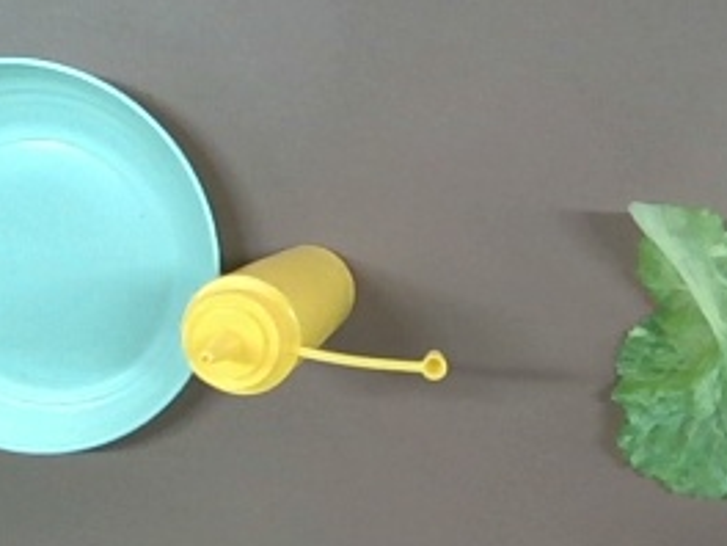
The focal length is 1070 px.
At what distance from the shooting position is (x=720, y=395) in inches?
20.42

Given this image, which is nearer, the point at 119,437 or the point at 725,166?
the point at 725,166

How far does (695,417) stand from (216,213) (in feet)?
0.877

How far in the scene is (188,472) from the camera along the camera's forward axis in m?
0.588

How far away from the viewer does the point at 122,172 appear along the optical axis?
56.4cm

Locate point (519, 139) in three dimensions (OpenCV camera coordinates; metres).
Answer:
(0.079, -0.067, 0.537)

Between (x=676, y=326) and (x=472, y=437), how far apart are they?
4.79 inches

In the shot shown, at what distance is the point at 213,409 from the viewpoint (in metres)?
0.581

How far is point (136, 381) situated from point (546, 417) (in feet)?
0.703

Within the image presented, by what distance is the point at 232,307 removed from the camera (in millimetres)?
421

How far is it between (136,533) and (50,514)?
0.158 ft

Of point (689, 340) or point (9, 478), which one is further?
point (9, 478)

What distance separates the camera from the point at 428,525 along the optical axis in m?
0.571

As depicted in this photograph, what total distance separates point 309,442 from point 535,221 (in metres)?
0.168

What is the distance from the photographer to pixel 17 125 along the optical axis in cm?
56.8

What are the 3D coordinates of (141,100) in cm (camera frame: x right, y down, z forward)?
(-11.0, -8.6, 56.6)

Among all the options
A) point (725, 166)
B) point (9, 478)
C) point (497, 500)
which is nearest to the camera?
point (725, 166)

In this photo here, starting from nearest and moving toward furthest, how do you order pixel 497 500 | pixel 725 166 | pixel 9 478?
pixel 725 166
pixel 497 500
pixel 9 478

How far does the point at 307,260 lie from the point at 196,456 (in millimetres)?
142

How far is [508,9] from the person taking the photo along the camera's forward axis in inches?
20.87

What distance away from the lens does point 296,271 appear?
482mm

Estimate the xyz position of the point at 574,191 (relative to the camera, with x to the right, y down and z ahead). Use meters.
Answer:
(0.107, -0.041, 0.536)

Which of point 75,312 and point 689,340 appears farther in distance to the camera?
point 75,312
